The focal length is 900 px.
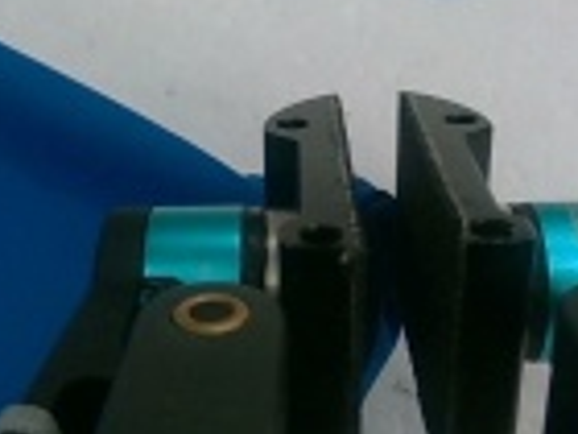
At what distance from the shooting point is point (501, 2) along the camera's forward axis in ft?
0.503

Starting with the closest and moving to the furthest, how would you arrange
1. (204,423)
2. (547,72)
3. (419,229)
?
1. (204,423)
2. (419,229)
3. (547,72)

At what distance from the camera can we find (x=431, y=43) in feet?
0.493

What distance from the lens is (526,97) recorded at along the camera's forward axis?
0.144 m

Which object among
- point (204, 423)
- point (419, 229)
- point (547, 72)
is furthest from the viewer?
point (547, 72)

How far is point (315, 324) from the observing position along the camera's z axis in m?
0.084

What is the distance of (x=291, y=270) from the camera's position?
83mm

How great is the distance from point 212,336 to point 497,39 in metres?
0.098

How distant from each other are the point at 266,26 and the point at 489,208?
0.256ft

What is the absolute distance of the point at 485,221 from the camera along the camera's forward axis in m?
0.084

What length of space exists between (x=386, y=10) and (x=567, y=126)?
0.037 meters

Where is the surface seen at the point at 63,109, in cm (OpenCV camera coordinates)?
(-3.5, -1.7, 13.8)

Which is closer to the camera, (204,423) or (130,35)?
(204,423)

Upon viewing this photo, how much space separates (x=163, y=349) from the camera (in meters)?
0.068

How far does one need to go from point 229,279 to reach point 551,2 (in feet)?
0.310

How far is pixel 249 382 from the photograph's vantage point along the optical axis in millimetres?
64

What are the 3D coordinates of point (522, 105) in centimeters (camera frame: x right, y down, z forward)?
(3.7, -1.8, 14.4)

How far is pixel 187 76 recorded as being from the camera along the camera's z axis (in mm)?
150

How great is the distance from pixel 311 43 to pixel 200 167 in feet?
0.121

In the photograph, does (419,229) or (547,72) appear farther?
(547,72)

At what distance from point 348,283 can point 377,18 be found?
0.082m

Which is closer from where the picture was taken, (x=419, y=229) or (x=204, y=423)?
(x=204, y=423)

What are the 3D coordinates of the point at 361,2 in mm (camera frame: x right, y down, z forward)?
(13, -37, 155)
